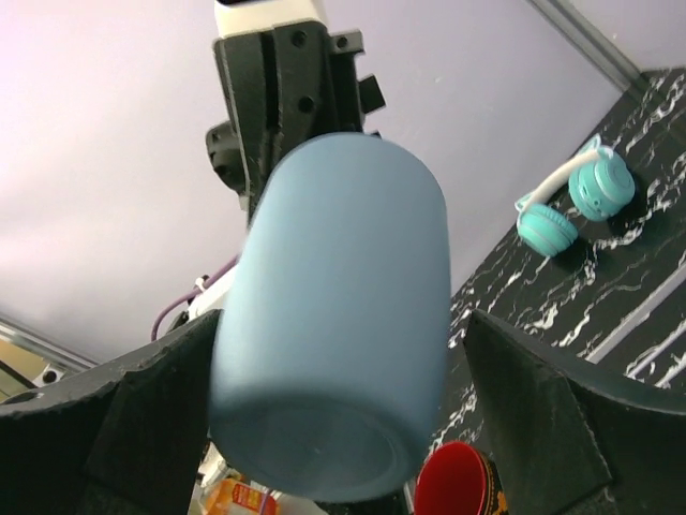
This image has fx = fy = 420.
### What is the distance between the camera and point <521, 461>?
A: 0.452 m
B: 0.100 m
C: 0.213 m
B

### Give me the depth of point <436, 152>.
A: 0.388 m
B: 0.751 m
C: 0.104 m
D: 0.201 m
B

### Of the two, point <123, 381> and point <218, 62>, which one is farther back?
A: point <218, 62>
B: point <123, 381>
A

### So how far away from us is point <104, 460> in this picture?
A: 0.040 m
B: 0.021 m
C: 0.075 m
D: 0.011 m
C

